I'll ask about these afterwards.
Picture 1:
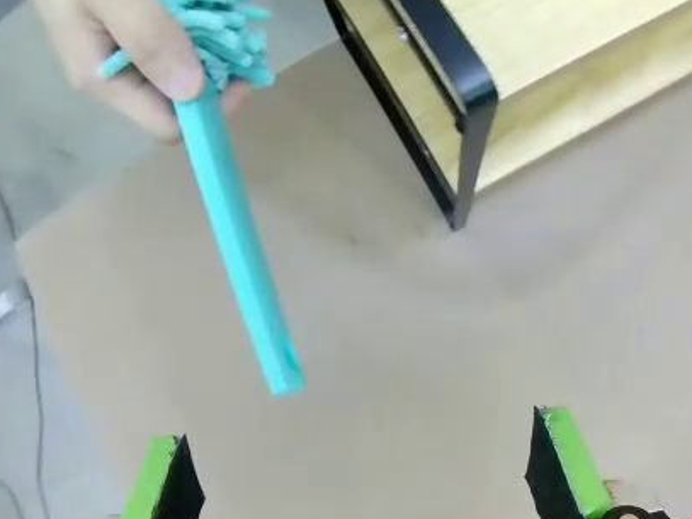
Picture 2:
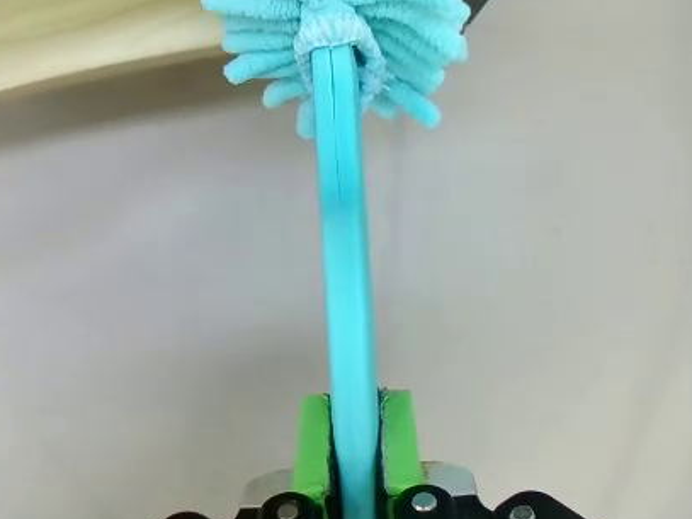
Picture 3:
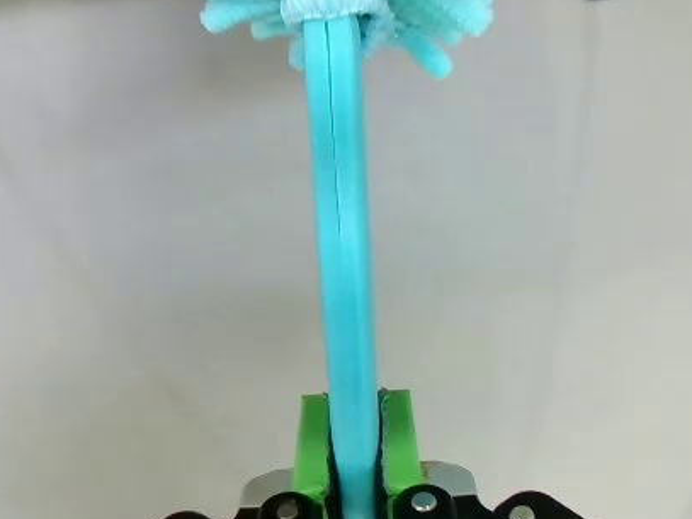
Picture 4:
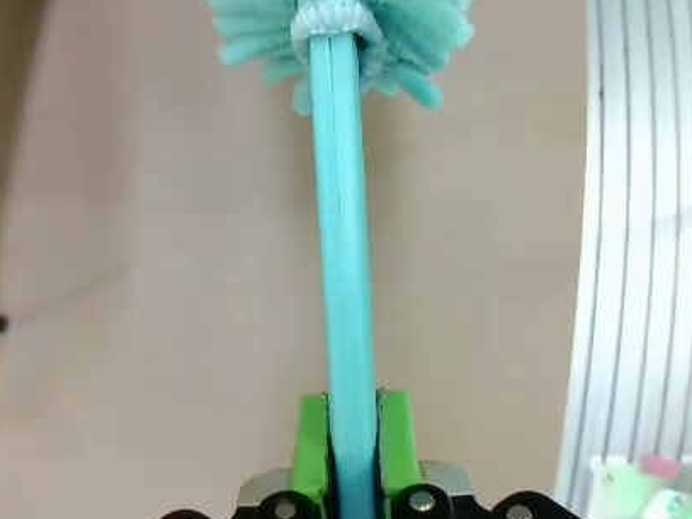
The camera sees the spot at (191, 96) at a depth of 407 mm.
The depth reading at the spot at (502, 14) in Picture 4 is 420 mm.
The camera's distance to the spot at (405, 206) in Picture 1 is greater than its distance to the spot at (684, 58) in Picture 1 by 188 mm.
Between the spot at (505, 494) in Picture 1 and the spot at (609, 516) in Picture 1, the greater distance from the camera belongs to the spot at (505, 494) in Picture 1.
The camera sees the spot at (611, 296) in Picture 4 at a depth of 550 mm.
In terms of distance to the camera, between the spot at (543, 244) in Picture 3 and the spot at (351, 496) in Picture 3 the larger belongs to the spot at (543, 244) in Picture 3.
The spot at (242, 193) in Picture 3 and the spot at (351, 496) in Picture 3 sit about 231 mm from each other.
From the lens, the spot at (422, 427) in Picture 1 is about 509 mm away.
